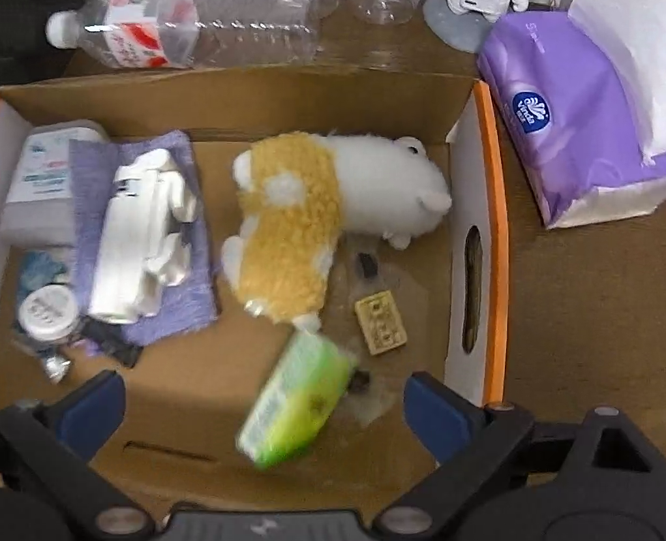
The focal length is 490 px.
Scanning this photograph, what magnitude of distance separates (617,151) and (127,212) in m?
0.29

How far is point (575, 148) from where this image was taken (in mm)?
249

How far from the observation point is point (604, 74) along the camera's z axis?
0.24 m

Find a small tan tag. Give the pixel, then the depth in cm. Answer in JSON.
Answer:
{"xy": [381, 322], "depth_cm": 26.9}

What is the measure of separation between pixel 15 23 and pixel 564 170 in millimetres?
401

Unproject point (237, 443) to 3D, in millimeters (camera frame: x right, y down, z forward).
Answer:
(-53, 100, 264)

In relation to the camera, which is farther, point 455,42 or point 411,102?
point 455,42

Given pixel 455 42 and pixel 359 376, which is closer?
pixel 359 376

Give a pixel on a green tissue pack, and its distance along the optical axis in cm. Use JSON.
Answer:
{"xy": [298, 400], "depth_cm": 23.7}

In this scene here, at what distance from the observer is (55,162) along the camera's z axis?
10.90 inches

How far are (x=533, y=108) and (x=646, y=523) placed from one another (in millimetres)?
274

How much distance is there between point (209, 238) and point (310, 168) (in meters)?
0.09

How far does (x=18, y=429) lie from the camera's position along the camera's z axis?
0.229 ft

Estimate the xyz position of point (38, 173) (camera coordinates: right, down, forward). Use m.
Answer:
(-0.194, -0.065, 0.275)

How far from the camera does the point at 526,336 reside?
278 mm

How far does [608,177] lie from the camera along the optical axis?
0.779ft

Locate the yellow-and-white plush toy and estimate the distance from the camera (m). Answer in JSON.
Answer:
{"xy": [298, 217], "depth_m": 0.248}

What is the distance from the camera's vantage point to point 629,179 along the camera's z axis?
0.24 m

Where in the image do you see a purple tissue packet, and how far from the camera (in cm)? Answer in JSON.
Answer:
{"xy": [585, 145], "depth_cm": 24.4}

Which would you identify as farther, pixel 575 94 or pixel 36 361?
pixel 36 361

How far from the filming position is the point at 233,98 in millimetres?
283

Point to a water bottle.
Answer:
(187, 21)
